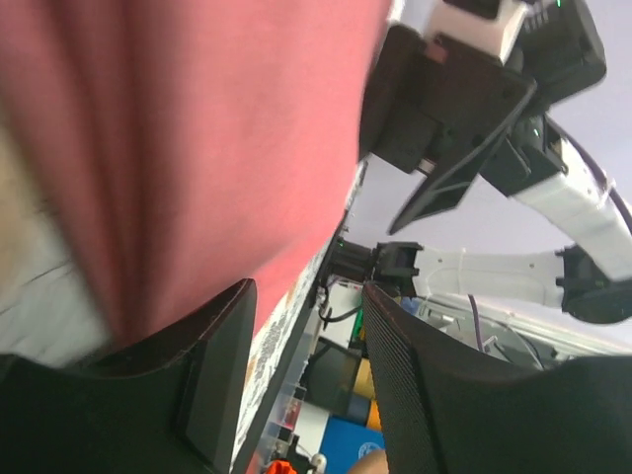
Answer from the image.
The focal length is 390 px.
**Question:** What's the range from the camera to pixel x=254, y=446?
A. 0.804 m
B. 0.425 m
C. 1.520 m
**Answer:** B

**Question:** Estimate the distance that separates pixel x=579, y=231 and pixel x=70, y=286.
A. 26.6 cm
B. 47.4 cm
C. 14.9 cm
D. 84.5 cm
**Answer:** B

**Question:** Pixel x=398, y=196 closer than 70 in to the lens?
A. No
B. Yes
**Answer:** B

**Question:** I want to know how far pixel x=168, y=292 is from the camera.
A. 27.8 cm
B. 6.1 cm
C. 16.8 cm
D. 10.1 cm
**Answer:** D

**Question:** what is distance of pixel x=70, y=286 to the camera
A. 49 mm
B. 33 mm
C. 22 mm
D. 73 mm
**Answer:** D

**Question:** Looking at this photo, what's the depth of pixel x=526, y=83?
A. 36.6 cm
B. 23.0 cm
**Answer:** B

